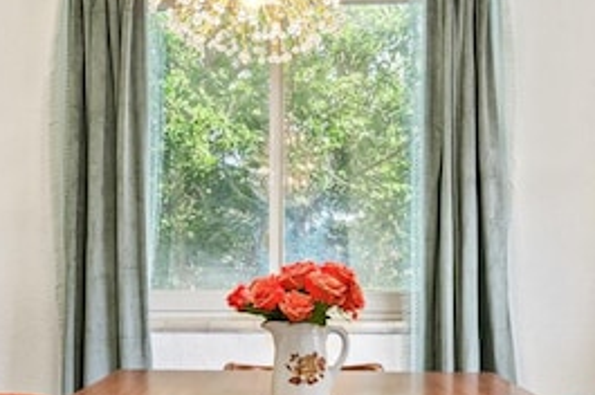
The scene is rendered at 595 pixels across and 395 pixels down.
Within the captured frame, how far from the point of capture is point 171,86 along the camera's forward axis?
287cm

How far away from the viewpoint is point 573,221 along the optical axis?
2.81 meters

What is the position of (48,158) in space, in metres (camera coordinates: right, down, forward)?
(-0.96, -0.15, 2.80)

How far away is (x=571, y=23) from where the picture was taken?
287 cm

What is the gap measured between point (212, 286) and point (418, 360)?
834 mm

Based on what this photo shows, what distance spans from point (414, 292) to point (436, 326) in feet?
0.48

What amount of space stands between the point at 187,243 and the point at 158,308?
0.28m

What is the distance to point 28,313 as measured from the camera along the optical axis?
2.76 metres

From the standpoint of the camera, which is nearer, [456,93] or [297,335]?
[297,335]

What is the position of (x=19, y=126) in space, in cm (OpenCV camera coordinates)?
(-108, -27, 283)

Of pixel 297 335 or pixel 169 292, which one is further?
pixel 169 292

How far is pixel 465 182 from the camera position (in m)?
2.63

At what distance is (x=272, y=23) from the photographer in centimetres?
199

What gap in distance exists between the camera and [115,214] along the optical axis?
8.73 feet

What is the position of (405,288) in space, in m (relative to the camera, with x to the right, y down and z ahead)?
(0.41, 0.35, 2.77)

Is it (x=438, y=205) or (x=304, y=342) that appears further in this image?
(x=438, y=205)

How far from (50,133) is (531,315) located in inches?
77.1

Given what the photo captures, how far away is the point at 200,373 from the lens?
2.12 metres

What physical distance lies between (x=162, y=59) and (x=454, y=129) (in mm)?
1128

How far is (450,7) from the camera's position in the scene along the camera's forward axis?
2708mm

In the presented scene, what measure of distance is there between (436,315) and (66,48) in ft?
5.56
